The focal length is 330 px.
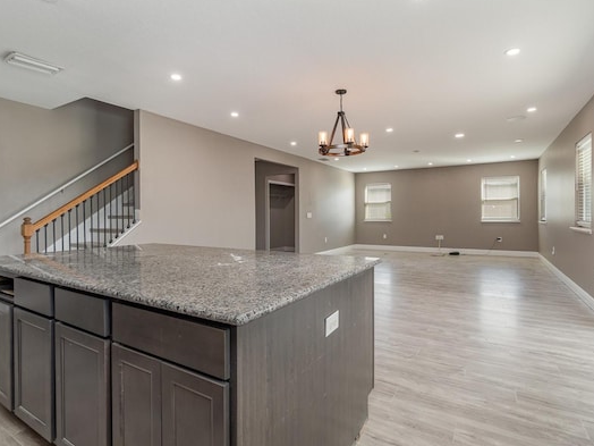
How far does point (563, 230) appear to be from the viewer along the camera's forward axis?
5560 millimetres

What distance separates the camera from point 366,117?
494cm

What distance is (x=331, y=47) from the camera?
9.39 feet

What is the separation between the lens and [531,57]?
3.05 meters

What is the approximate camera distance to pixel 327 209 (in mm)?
9581

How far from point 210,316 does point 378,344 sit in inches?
98.4

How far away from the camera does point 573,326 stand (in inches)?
136

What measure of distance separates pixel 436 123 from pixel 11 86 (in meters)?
5.68

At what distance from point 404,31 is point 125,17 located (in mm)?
2118

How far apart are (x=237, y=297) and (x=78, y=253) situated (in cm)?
183

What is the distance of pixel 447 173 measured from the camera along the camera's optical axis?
9934 mm

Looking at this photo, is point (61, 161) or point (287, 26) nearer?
point (287, 26)

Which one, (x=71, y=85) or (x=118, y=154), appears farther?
(x=118, y=154)

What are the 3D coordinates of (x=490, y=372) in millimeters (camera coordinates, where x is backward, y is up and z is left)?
(-2477, -1133, -1465)

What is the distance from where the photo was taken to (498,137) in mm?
6313

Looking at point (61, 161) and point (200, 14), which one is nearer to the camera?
point (200, 14)

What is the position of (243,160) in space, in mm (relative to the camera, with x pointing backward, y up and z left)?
(-6472, 1209, 1036)

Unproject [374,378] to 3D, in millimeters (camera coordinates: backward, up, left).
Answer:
(-2413, -1138, -572)

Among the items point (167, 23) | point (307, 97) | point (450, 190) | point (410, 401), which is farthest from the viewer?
point (450, 190)

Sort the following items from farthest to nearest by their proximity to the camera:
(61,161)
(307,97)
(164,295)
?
(61,161) > (307,97) > (164,295)

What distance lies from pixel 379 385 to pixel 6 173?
16.6 ft

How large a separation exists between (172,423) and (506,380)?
2343mm

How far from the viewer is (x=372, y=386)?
2188mm
